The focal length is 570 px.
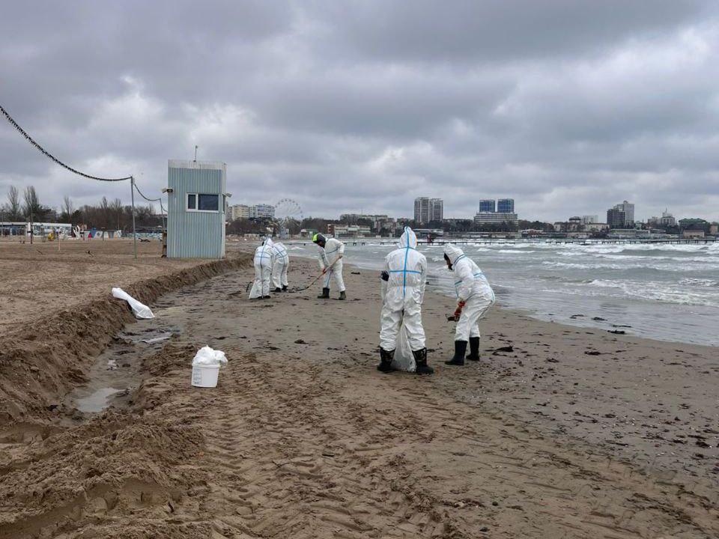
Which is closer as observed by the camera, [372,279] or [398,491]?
[398,491]

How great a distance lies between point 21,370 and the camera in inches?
263

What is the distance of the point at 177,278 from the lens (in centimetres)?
1973

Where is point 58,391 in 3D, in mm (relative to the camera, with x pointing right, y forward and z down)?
(-3647, 6961, 1485)

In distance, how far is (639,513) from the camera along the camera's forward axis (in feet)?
13.3

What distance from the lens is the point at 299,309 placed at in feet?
47.2

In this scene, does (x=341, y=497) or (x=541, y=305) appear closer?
(x=341, y=497)

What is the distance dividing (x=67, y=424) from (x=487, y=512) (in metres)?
4.37

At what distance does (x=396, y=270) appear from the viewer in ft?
26.8

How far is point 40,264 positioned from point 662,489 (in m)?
24.7

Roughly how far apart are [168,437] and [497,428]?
10.4 feet

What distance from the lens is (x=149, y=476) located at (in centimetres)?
400

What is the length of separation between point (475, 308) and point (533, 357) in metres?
1.47

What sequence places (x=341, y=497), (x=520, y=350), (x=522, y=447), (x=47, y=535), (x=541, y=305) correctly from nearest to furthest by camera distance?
(x=47, y=535)
(x=341, y=497)
(x=522, y=447)
(x=520, y=350)
(x=541, y=305)

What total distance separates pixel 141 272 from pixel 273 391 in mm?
14911

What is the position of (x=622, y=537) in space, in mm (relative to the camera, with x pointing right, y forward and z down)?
(1695, 3695, 1729)

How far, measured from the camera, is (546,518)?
3924 millimetres

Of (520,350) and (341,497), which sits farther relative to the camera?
(520,350)

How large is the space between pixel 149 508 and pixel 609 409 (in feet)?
16.9

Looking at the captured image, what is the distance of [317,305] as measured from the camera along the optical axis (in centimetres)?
1527

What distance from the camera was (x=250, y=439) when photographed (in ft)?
17.2

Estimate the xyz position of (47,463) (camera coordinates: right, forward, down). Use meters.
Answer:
(-2.42, 4.45, 1.50)

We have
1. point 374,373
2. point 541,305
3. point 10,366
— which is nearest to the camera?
point 10,366
